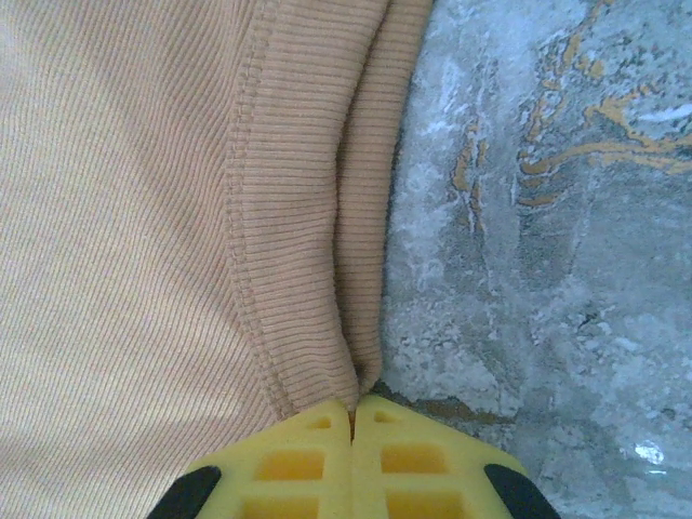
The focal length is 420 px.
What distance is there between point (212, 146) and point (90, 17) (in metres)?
0.044

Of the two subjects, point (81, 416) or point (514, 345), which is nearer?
point (514, 345)

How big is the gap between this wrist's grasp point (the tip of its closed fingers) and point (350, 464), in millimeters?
30

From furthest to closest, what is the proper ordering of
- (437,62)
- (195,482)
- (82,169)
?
(82,169), (437,62), (195,482)

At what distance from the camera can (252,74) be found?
0.264 ft

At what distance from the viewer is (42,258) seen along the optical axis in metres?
0.116

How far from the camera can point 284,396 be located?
92mm

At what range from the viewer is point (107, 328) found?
11.2 cm

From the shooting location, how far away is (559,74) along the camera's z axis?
7.4 cm

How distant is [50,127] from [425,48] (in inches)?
3.80

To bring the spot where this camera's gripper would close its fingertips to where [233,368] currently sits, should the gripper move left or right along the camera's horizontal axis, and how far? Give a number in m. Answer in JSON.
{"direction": "left", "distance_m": 0.029}

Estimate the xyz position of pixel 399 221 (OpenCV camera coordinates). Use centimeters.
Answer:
(1.1, -0.8, 8.7)

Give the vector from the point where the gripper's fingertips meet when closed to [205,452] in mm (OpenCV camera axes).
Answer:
(-38, 15, 17)

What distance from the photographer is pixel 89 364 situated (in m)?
0.116

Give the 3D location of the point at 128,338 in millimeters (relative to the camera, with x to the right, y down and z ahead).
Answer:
(-58, 21, 111)

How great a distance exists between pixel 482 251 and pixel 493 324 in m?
0.015

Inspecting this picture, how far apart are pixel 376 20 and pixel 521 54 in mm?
27

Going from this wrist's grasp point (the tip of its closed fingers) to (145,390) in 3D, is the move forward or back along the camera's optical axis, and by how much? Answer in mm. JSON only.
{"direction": "forward", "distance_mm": 18}

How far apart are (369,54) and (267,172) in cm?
3.0

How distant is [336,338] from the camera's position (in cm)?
8.6

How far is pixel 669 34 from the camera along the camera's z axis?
0.226ft

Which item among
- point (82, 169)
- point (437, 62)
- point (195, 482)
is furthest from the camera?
point (82, 169)

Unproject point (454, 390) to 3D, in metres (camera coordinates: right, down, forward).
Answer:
(0.023, 0.028, 0.089)

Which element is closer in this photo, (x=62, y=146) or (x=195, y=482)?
(x=195, y=482)

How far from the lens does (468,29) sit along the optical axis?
0.078 m

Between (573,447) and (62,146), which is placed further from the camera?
(62,146)
